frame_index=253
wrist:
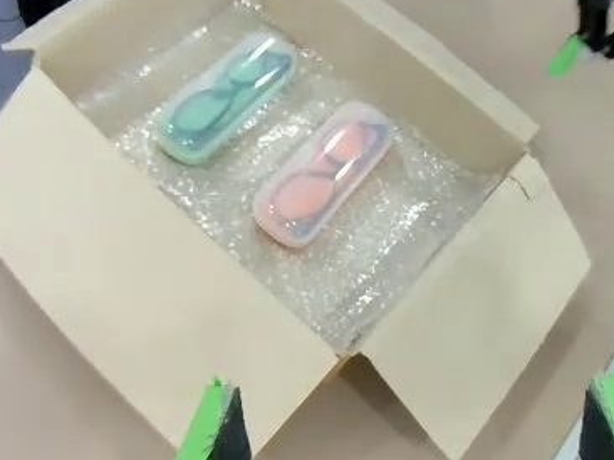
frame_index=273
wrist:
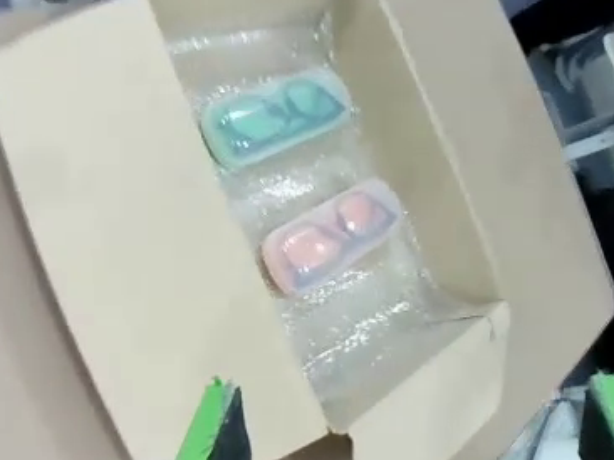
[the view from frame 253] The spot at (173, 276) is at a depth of forty-two centimetres.
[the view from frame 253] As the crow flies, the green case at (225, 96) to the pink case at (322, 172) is eleven centimetres.
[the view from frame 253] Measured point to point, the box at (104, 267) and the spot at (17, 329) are eleven centimetres apart.
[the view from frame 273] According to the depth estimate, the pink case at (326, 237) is fifty-six centimetres from the camera.
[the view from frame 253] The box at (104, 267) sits forty-three centimetres from the camera.
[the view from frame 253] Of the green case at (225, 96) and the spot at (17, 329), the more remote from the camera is the green case at (225, 96).
